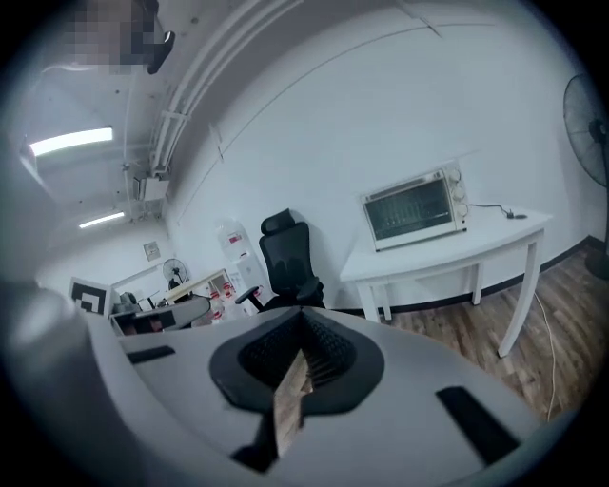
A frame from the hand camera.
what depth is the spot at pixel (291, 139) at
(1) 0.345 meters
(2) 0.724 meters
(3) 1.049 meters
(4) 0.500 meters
3
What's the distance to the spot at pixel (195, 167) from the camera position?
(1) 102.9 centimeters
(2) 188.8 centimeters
2
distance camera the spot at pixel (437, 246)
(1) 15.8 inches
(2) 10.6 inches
1
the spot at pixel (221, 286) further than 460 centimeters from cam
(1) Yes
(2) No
2
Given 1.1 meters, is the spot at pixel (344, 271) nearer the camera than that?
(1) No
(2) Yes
2
